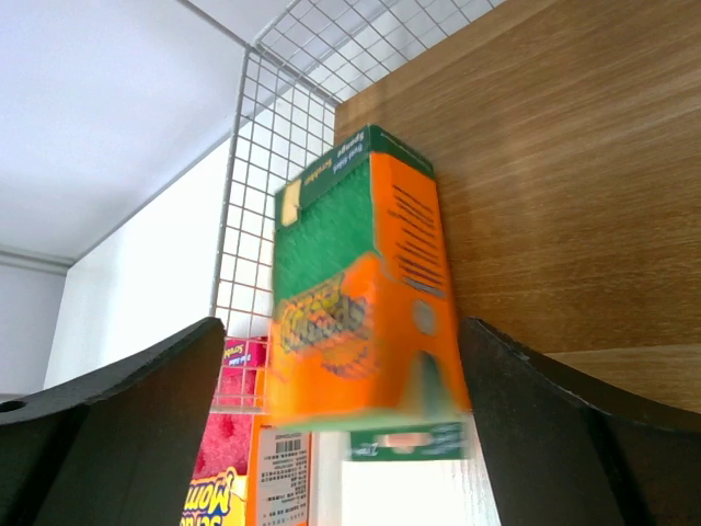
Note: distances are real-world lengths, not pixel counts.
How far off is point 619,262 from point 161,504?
156 millimetres

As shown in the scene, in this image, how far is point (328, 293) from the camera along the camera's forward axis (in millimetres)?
171

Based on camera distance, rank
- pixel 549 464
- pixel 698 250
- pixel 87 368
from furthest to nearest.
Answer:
1. pixel 87 368
2. pixel 698 250
3. pixel 549 464

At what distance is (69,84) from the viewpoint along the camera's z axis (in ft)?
1.286

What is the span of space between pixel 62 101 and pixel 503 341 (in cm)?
47.3

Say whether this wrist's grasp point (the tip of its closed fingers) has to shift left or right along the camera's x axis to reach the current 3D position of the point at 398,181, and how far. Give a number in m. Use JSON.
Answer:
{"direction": "right", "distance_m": 0.023}

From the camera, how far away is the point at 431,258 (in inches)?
7.02

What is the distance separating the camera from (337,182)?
185mm

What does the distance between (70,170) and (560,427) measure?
0.614 metres

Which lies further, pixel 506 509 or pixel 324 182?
pixel 324 182

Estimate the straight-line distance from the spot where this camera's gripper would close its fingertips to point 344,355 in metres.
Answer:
0.014

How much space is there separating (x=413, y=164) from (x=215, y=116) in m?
0.318

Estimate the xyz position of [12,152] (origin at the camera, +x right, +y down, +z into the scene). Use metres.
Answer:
(-0.394, -0.133, 0.495)

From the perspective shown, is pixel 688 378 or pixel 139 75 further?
pixel 139 75

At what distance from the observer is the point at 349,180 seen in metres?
0.180

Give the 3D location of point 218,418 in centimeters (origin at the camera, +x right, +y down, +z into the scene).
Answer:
(-7.7, 8.9, 25.0)

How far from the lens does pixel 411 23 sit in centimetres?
26.4

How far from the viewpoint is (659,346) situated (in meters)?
0.132

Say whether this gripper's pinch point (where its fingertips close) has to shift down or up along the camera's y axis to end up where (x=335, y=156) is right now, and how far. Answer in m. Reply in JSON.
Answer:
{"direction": "up", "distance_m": 0.069}

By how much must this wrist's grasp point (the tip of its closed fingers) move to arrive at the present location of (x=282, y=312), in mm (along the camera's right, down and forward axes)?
(-26, 0, 38)

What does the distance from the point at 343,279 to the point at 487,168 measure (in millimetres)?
84

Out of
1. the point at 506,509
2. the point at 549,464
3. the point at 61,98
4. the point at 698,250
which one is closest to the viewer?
the point at 549,464

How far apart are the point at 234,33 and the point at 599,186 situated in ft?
0.998

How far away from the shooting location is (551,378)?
90 millimetres

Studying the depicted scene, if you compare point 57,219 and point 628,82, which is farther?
point 57,219

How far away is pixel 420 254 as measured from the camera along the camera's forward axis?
174 mm

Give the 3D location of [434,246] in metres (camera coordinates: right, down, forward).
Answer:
(0.036, -0.009, 0.183)
